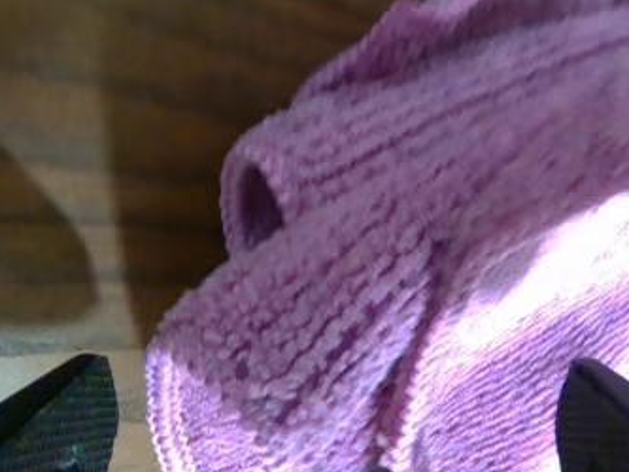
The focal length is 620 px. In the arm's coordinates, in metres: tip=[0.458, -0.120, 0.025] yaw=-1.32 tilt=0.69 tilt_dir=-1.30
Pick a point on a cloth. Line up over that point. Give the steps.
Cloth: at (450, 261)
Going straight down, the gripper lands at: (325, 388)
Offset right in the image ≈ 0.011 m
Offset up in the image ≈ 0.026 m
Image right, in the arm's axes = (cos(yaw), sin(yaw)) = (cos(-1.32), sin(-1.32)) = (0.248, -0.969)
Image up, in the arm's axes = (-sin(yaw), cos(yaw)) = (0.969, 0.248)
Move = offset right × image right + offset up × image up = 0.011 × (0.248, -0.969) + 0.026 × (0.969, 0.248) = (0.028, -0.004) m
New position = tip + move = (0.458, -0.120) + (0.028, -0.004) = (0.486, -0.124) m
Length of the move = √(0.028² + (-0.004)²) = 0.028 m
Lined up before moving (within 0.02 m)? 0.028 ≥ 0.02, so no
